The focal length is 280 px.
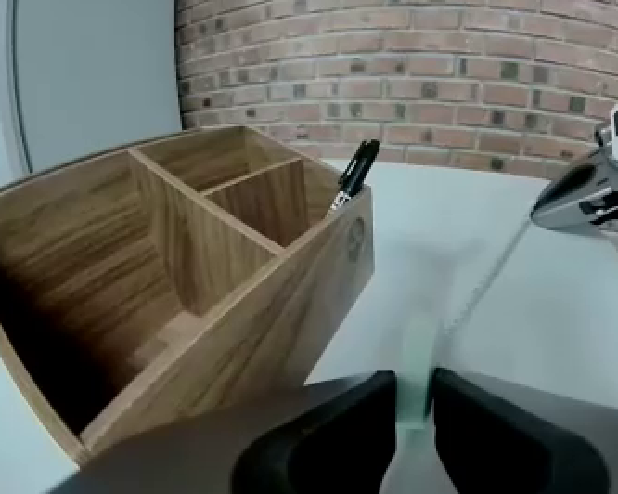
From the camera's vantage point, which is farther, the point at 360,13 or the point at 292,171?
the point at 360,13

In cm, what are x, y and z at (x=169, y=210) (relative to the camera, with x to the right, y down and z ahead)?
(-7.3, -1.8, 15.0)

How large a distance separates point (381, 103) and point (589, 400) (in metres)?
0.728

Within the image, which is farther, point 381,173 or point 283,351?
point 381,173

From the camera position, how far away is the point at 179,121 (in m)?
0.916

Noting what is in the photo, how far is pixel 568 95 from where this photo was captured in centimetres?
40.9

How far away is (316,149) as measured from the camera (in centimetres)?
80.5

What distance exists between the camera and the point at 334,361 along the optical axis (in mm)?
162

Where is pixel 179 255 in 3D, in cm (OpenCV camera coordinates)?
(-7.4, 0.5, 16.6)

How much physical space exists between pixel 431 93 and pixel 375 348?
2.138 feet

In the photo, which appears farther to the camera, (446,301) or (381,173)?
(381,173)

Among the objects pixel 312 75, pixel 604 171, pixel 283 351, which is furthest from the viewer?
pixel 312 75

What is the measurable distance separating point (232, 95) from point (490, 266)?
0.911 meters

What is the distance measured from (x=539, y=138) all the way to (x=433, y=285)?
60.2cm

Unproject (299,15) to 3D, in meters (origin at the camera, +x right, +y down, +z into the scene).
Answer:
(-0.069, -0.612, 0.650)

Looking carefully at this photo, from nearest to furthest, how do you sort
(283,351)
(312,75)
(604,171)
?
(283,351)
(604,171)
(312,75)

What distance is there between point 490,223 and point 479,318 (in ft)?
0.565

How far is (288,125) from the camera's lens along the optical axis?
81.3 centimetres

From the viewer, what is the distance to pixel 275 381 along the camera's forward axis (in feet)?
0.455

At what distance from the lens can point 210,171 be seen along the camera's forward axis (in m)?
0.204

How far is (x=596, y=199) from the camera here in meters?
0.174

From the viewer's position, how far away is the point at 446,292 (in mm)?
195

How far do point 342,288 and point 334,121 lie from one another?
674 mm
